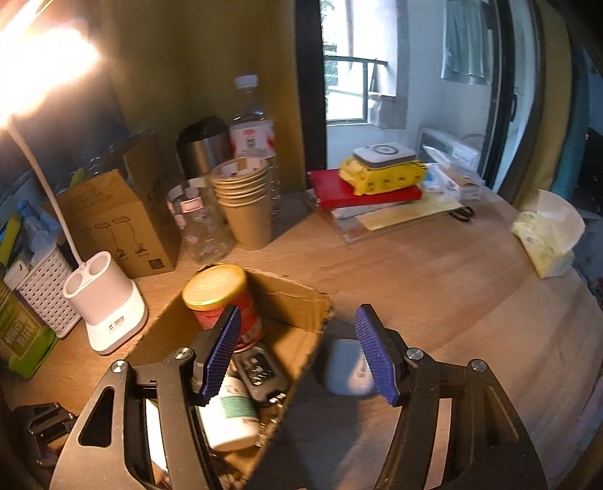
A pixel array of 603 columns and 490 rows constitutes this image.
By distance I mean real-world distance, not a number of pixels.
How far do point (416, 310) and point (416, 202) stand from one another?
0.713 feet

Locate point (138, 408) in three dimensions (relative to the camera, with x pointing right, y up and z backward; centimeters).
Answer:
(-5.6, -5.6, -5.1)

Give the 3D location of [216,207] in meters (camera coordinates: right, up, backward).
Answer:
(-0.102, 0.049, -0.274)

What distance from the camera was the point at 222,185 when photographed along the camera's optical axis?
9.86 inches

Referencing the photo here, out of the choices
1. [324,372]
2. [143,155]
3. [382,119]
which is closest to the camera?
[324,372]

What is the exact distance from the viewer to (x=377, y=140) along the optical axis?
1940 millimetres

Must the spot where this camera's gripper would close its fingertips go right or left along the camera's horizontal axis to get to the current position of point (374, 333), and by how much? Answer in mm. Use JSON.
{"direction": "right", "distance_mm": 31}

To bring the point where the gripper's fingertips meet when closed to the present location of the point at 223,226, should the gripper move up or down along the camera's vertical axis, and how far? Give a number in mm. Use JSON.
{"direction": "up", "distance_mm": 62}

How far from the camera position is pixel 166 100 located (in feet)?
0.84

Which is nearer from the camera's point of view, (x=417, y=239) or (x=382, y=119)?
(x=417, y=239)

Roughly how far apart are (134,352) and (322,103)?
50.7 centimetres

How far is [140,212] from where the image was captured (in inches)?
9.07

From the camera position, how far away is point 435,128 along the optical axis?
6.122 ft

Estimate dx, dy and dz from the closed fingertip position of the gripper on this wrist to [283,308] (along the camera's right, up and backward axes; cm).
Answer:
(-1.4, -2.1, -8.2)

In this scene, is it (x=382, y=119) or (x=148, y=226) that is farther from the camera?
(x=382, y=119)

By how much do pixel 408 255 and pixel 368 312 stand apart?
0.21 meters

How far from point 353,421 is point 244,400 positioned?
0.09 meters

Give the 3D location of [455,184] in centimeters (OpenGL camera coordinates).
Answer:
(30.3, 12.0, -36.1)

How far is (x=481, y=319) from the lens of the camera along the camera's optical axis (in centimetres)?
19.9

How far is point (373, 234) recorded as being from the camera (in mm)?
326

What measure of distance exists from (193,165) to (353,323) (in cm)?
30.4

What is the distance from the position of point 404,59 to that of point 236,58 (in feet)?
6.90

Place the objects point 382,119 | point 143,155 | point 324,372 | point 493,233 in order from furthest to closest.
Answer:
point 382,119 → point 493,233 → point 143,155 → point 324,372

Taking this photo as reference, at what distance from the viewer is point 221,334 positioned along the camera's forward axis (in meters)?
0.09

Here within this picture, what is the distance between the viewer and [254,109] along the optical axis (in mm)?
268

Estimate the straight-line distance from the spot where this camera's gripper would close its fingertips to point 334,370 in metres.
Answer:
0.09

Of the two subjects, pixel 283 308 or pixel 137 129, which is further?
pixel 137 129
